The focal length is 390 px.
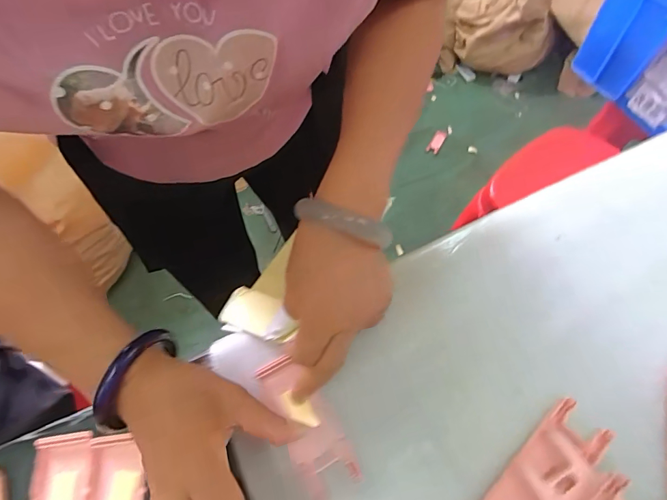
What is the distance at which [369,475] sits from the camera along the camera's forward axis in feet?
0.89

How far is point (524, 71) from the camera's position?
1521 mm

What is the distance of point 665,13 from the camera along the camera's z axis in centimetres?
64.5

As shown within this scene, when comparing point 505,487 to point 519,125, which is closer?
point 505,487

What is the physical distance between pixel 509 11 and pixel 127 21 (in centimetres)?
151.8

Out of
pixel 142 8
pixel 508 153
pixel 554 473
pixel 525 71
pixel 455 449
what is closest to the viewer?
pixel 142 8

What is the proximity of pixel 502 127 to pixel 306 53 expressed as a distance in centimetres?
134.0

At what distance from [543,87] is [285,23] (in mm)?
1587

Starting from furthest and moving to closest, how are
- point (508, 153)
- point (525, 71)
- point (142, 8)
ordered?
point (525, 71), point (508, 153), point (142, 8)

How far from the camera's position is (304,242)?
27.3cm

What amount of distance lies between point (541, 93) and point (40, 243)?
165.7 cm

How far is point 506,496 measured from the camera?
0.25 meters

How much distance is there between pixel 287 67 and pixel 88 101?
4.78 inches

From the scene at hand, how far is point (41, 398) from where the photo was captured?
1.778ft

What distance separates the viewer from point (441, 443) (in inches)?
11.00

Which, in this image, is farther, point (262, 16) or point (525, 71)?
point (525, 71)

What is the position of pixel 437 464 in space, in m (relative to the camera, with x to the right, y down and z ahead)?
(0.074, 0.152, 0.272)

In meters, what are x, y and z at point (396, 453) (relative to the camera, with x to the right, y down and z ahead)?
(0.046, 0.147, 0.278)

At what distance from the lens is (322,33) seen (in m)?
0.25

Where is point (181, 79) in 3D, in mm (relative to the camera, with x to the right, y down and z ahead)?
(-94, -106, 247)

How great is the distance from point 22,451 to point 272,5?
1.164 feet

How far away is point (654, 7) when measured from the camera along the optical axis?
658 mm

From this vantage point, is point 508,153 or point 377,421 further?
point 508,153
